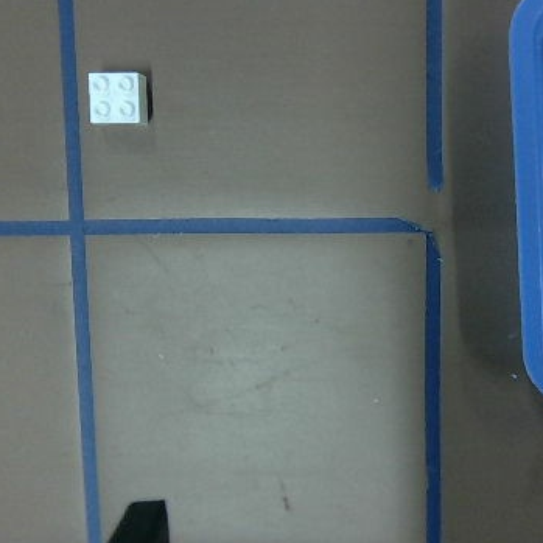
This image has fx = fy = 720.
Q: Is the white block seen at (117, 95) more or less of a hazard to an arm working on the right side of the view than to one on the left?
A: less
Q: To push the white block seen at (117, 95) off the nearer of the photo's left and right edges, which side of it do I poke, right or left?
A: right
